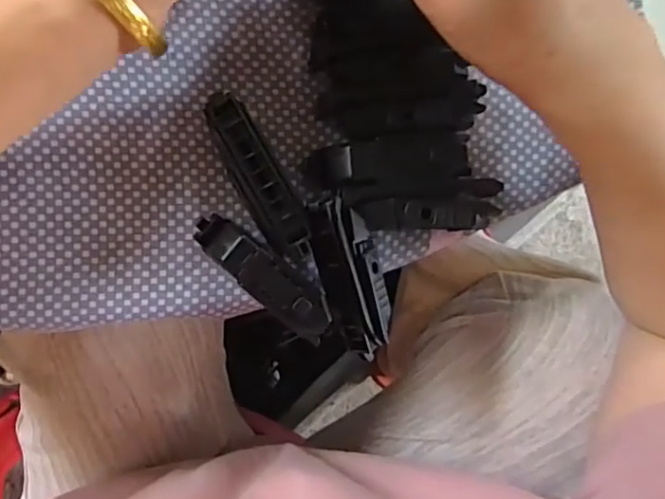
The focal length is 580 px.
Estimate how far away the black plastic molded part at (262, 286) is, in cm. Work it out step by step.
Edges: (199, 221), (328, 330)
Real span ≈ 7.8 cm
Apparent span = √((328 − 199)² + (330 − 221)²) = 169 px
Distance = focal length × real span ÷ apparent span = 580 × 7.8 ÷ 169 = 26.8 cm
